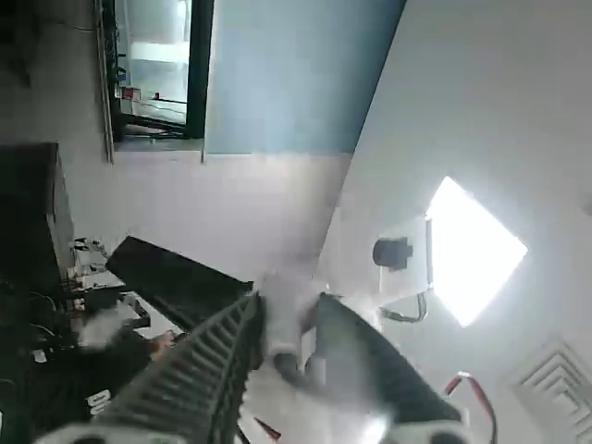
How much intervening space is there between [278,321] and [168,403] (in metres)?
0.042

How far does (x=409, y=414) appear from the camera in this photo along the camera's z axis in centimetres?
8.3

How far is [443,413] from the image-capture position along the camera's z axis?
0.081 metres

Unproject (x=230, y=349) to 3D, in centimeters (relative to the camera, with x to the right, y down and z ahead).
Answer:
(-1.3, 3.1, 10.1)

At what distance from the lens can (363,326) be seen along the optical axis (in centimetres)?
10.9

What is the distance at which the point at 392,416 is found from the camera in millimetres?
84

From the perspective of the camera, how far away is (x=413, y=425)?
0.254 ft

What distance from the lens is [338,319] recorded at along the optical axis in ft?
0.370

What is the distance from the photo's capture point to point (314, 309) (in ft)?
0.406

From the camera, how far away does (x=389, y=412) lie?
0.279 ft

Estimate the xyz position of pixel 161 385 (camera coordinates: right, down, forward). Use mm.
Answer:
(-26, 35, 88)

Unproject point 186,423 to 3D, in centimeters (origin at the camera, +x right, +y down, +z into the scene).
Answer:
(-1.9, 4.0, 8.1)

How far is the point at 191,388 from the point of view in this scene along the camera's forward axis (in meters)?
0.089
